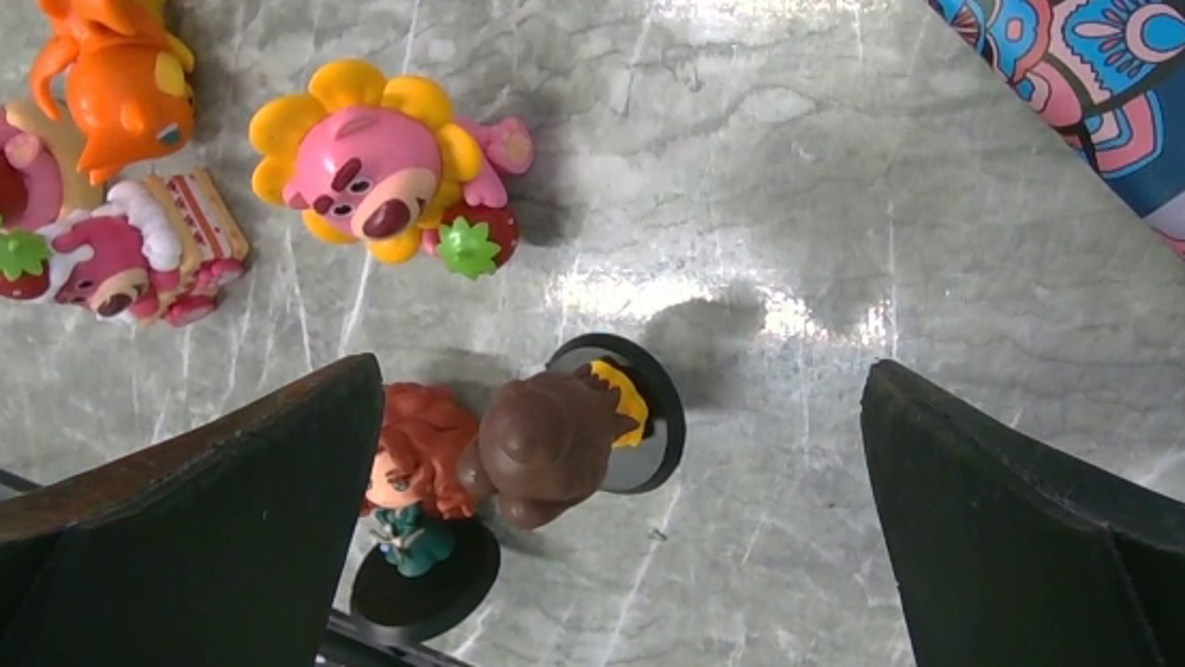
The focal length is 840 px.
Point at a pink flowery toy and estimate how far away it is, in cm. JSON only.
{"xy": [368, 154], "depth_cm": 19.7}
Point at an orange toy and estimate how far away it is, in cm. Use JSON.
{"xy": [127, 65], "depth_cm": 27.4}
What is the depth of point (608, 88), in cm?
21.8
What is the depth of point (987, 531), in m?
0.093
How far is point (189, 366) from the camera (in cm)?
33.9
